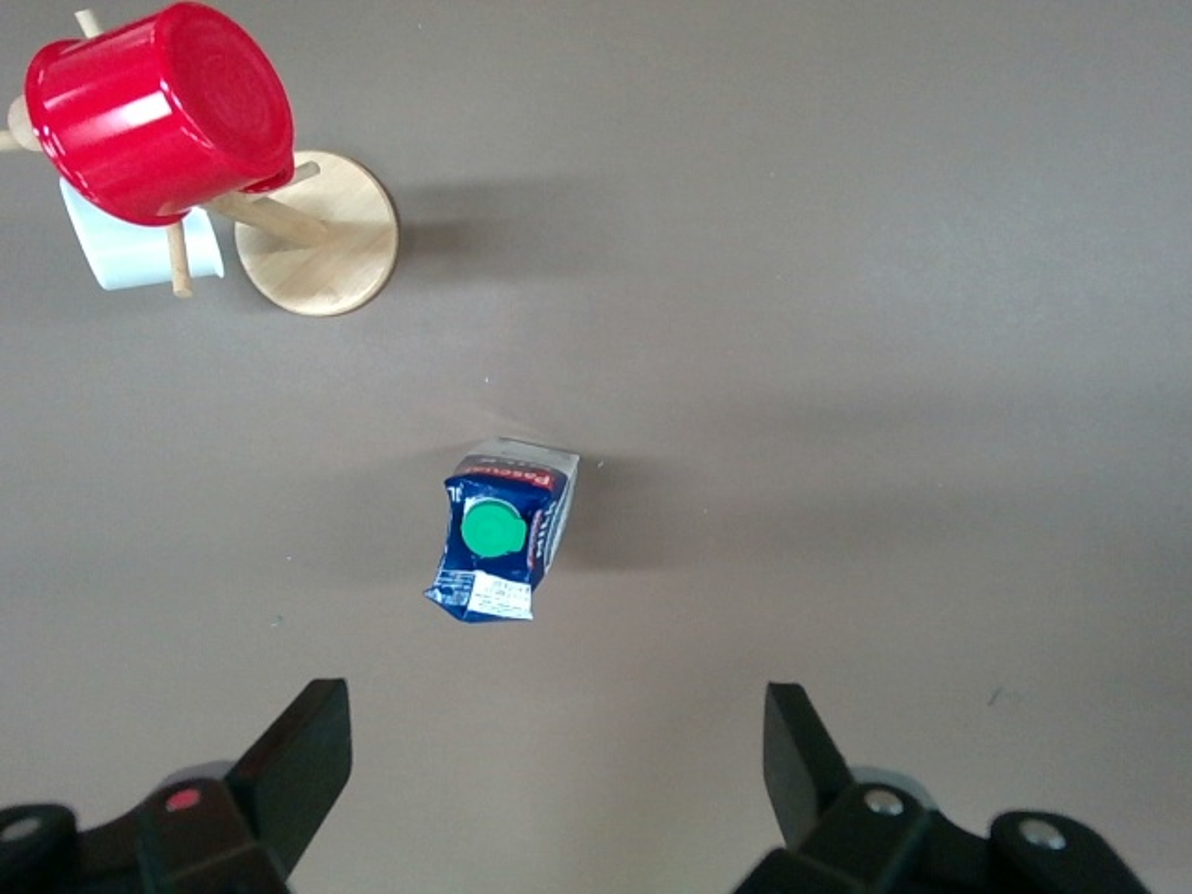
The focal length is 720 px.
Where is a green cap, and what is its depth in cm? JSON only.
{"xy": [494, 529], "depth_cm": 40.3}
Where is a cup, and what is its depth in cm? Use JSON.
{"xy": [125, 252], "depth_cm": 39.9}
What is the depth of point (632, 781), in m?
0.64
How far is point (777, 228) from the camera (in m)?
0.57
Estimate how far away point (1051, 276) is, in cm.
57.1
